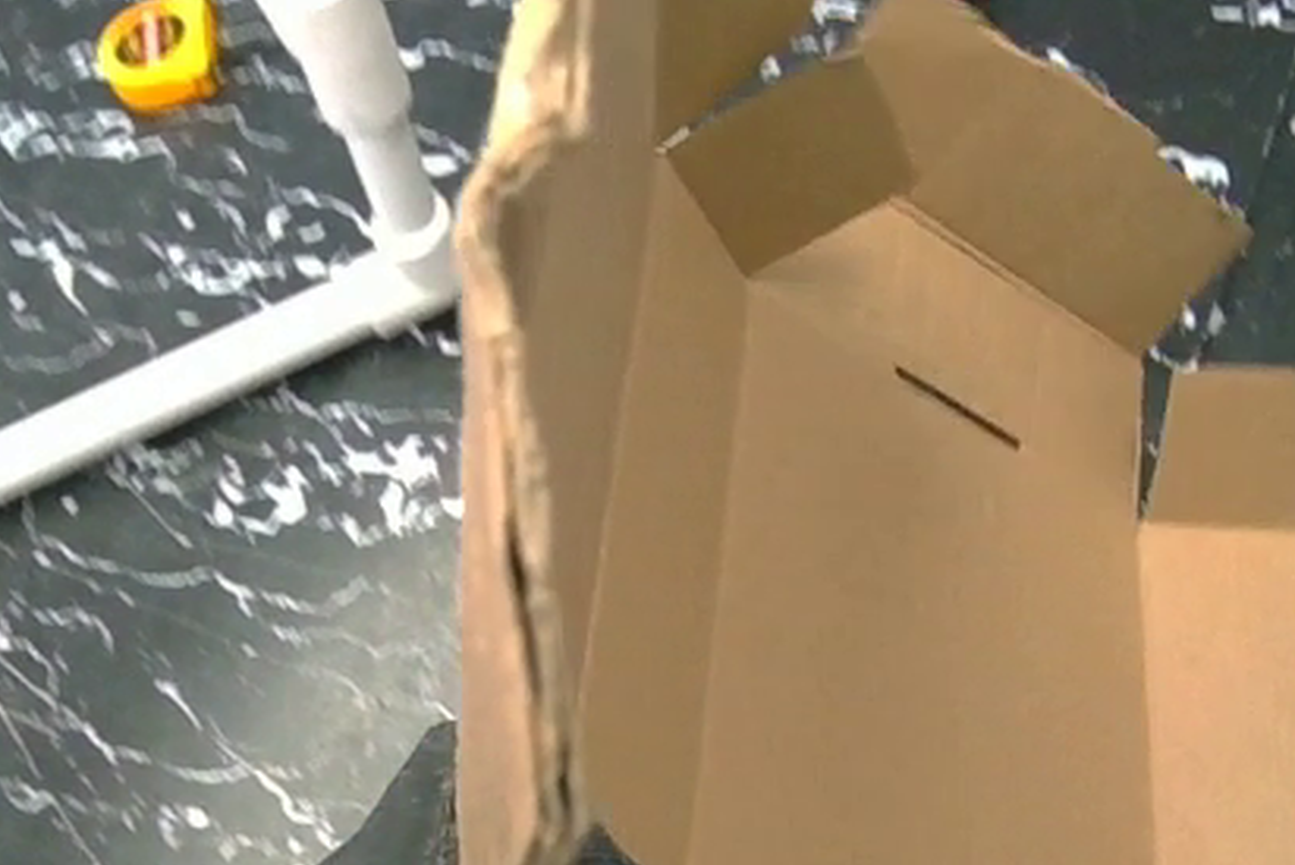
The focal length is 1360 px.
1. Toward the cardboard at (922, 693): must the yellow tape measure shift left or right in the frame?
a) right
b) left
a) right
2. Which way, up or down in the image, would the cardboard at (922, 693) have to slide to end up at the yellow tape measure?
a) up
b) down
a) up
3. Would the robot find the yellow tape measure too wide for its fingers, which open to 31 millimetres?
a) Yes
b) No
a) Yes
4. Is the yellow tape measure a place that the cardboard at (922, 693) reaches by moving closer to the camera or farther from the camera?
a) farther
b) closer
a) farther
